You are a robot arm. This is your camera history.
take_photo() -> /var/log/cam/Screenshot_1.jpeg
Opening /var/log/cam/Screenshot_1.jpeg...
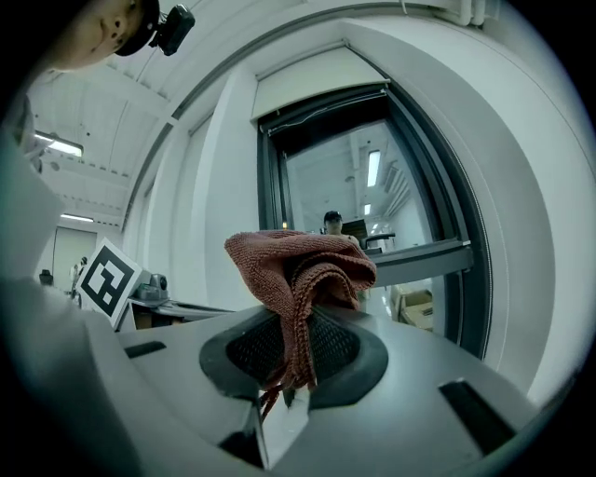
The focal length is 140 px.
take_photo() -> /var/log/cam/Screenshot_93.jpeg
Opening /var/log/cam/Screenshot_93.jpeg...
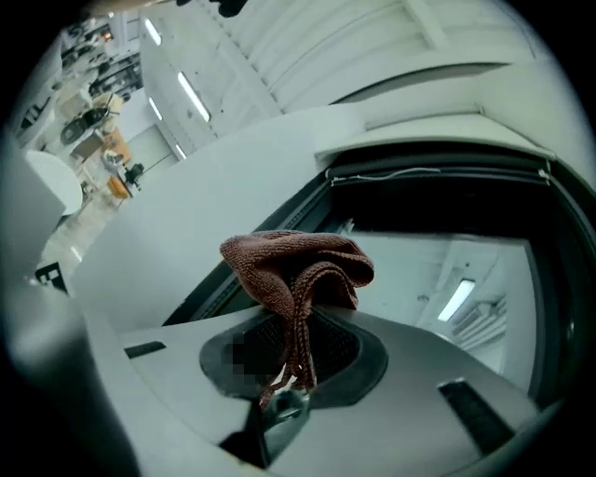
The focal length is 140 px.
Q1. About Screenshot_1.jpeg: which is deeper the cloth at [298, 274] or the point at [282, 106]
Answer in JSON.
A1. {"value": "point at [282, 106]"}

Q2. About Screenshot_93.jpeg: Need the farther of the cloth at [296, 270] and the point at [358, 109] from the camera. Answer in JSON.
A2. {"value": "point at [358, 109]"}

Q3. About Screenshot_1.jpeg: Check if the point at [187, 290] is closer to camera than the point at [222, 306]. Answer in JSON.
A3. {"value": false}

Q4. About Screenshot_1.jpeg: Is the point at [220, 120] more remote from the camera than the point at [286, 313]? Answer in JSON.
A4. {"value": true}

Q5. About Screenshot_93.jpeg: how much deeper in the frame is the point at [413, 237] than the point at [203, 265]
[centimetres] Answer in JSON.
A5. {"value_cm": 15.5}

